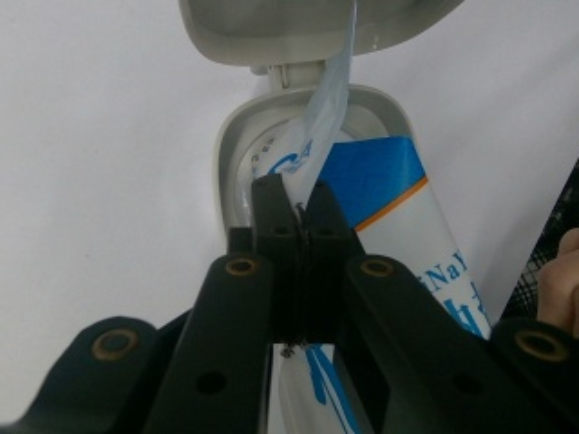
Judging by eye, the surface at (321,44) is 5.1 inches from the camera.
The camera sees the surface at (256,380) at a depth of 2.1 inches.
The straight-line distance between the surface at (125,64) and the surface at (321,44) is 5.7 inches.
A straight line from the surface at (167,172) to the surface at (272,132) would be 4.2 inches long.
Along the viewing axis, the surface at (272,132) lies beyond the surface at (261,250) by 2.4 inches.
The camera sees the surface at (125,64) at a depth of 8.8 inches.
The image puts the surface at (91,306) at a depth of 8.9 inches.
